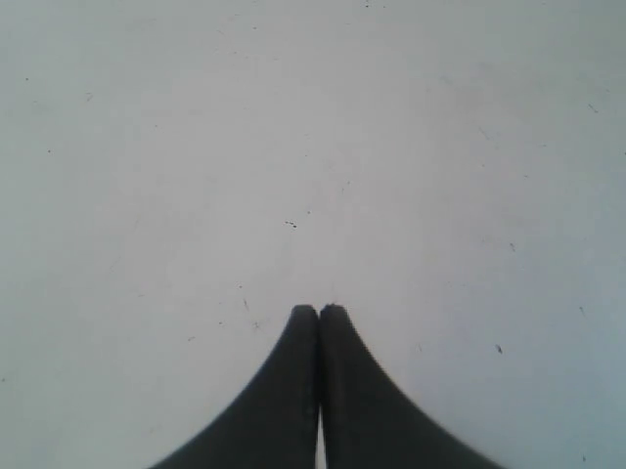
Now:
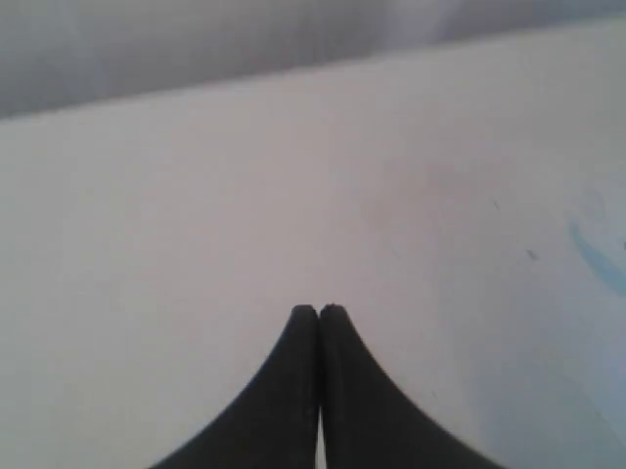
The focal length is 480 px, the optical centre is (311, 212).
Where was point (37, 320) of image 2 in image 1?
[134, 127]
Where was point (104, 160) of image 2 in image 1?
[218, 31]
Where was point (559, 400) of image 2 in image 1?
out of view
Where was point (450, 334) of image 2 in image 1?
[541, 213]
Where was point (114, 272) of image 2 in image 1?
[211, 107]
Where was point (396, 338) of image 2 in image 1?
[482, 205]
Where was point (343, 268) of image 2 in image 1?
[435, 145]
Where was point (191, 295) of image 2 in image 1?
[279, 137]
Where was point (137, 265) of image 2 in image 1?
[233, 107]
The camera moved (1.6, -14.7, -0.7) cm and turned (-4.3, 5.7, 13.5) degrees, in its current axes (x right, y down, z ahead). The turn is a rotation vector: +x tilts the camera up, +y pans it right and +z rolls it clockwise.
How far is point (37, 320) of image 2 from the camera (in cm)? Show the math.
In image 1: (134, 127)
Lens distortion: small
Without the rotation = (134, 127) rotated by (4.3, -5.7, -13.5) degrees = (55, 137)
Disparity in y = 137 - 320 = -183 px
Pixels from centre = 137 - 212 = -75 px
Depth = (focal length * move down - pixels from centre * move ahead) / disparity = (480 * (-14.7) - (-75) * (-0.7)) / (-183) = (-7056 - 52.5) / (-183) = -7108.5 / (-183) = 38.8 cm
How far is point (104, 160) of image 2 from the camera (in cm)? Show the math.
In image 1: (218, 31)
Lens distortion: small
Without the rotation = (218, 31) rotated by (4.3, -5.7, -13.5) degrees = (117, 17)
Disparity in y = 17 - 160 = -143 px
Pixels from centre = 17 - 212 = -195 px
Depth = (focal length * move down - pixels from centre * move ahead) / disparity = (480 * (-14.7) - (-195) * (-0.7)) / (-143) = (-7056 - 136.5) / (-143) = -7192.5 / (-143) = 50.3 cm
